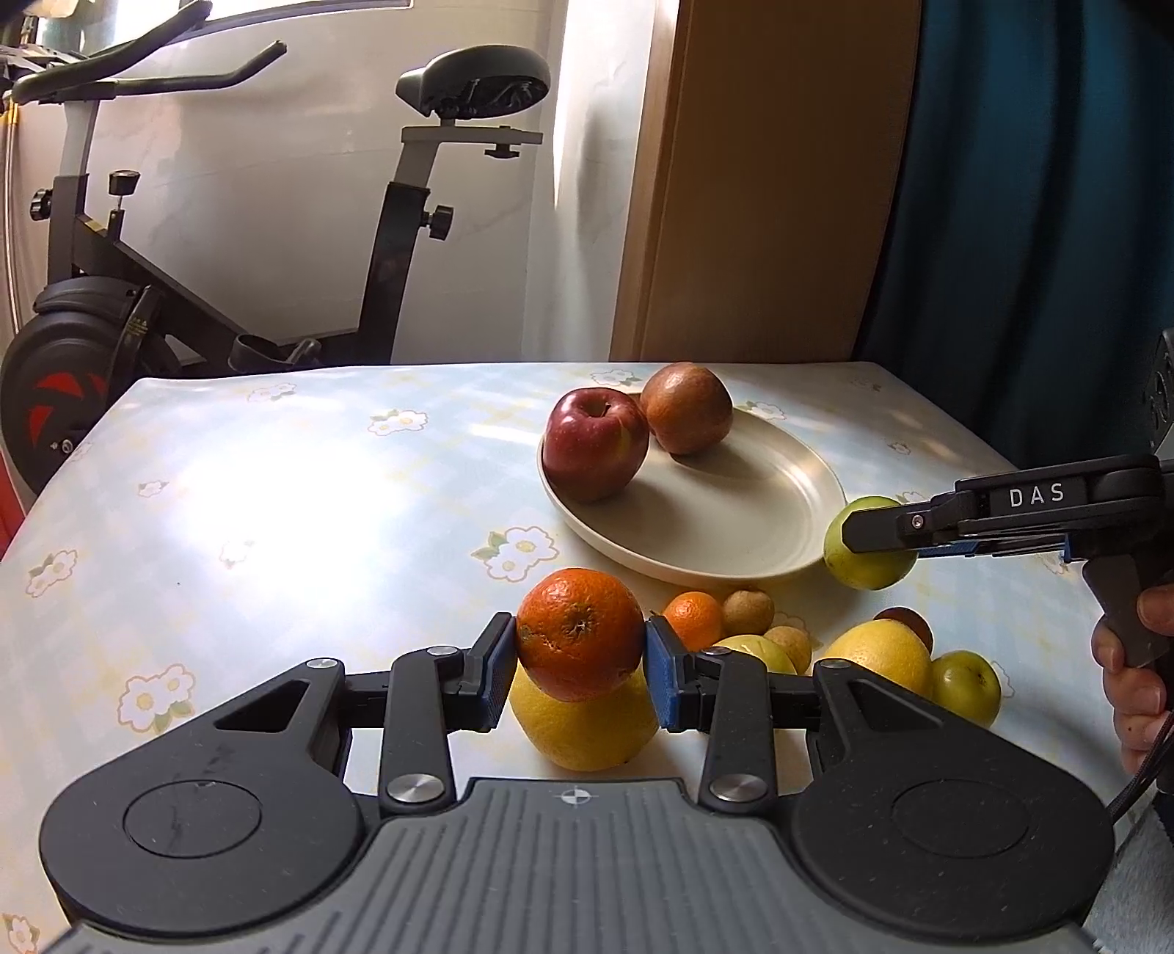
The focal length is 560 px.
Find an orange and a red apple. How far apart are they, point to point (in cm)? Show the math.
Orange: pixel (580, 624), depth ≈ 14.8 cm
Red apple: pixel (596, 428), depth ≈ 31.2 cm
Gap in the image plane ≈ 7.6 cm
Depth gap = 31.2 − 14.8 = 16.4 cm
Distance = √(gap in the image plane² + depth gap²) = √(7.6² + 16.4²) = 18.1 cm
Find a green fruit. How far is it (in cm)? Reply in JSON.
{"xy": [862, 571], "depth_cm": 22.7}
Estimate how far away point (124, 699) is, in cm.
20.4
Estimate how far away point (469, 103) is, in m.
0.587
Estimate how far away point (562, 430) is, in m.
0.318
